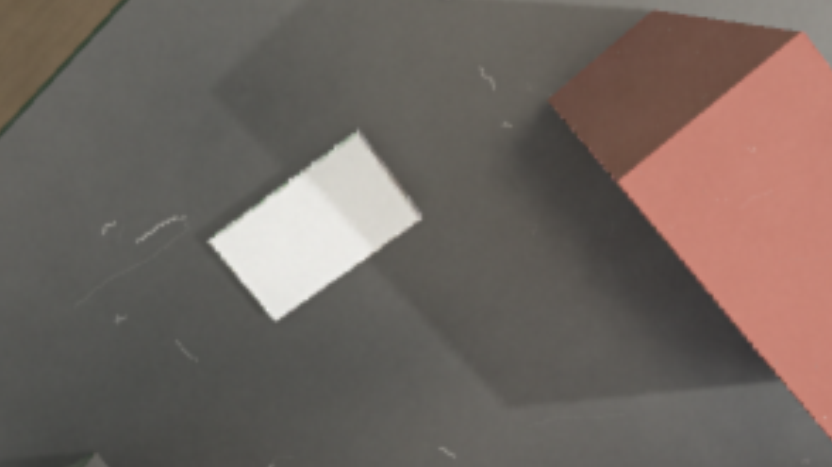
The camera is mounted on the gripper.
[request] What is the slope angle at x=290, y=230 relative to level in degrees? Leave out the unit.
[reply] 0
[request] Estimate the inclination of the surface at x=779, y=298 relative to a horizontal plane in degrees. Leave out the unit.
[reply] 0
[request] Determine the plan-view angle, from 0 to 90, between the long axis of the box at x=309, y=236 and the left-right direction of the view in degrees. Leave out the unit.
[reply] 36
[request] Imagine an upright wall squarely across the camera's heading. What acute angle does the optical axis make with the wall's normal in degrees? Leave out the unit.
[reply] 74
